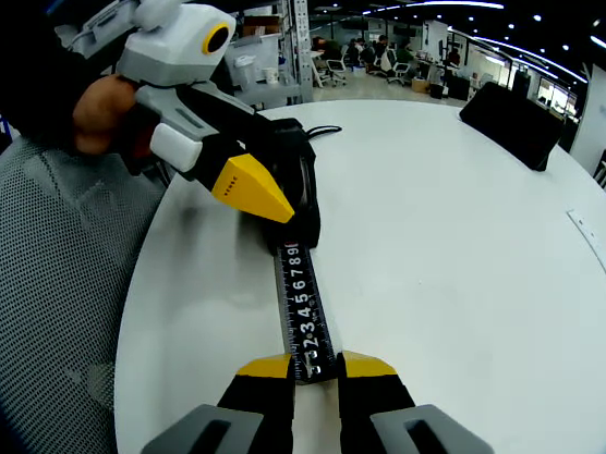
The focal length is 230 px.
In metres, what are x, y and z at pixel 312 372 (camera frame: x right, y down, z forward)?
(0.004, 0.074, 0.101)

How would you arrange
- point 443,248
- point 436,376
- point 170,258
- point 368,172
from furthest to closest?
point 368,172 > point 170,258 > point 443,248 > point 436,376

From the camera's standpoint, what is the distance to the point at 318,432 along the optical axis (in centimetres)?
8.6

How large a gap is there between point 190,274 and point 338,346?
0.417ft

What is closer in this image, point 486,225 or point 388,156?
point 486,225

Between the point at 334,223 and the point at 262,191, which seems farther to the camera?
the point at 334,223

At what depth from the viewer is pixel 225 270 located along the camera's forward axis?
0.17 metres

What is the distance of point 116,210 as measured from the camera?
0.643ft

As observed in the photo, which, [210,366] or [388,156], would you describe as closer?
[210,366]

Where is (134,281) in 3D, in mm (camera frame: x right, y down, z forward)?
(-158, 47, 169)

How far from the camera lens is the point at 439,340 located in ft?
0.37

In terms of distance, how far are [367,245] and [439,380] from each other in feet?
0.37

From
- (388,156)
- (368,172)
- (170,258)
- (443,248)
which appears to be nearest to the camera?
(443,248)

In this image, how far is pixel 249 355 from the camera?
12.2 cm

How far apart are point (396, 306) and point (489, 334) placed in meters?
0.08

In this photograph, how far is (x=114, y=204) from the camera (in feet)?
0.64

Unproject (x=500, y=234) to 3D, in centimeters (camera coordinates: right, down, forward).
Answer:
(19.4, 0.3, 16.6)

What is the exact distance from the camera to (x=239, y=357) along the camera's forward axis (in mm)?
121

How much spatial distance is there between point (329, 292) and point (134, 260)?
8.36 inches

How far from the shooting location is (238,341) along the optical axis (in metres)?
0.13

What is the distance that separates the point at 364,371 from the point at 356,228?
12.5 centimetres

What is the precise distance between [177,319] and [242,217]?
109 mm

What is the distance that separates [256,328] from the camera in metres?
0.14
